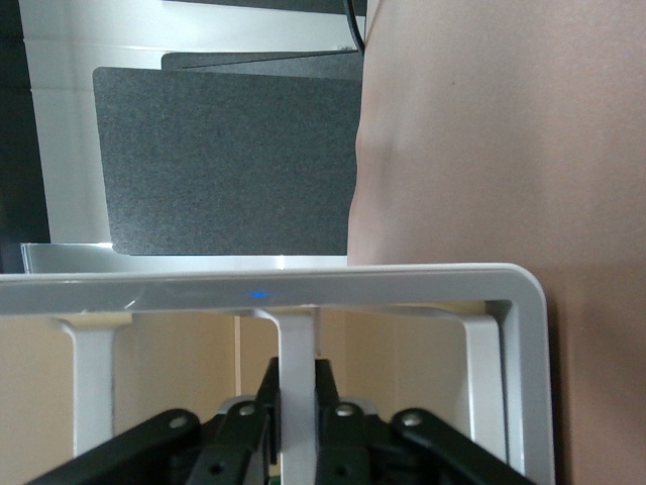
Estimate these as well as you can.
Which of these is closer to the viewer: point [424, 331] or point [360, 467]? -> point [360, 467]
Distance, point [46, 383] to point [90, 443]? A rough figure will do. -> 10 cm
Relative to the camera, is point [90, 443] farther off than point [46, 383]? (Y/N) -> N
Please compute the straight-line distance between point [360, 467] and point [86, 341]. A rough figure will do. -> 9 cm
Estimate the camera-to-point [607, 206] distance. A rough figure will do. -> 12 cm
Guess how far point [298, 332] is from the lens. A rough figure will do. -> 13 cm
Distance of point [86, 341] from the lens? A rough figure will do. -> 12 cm
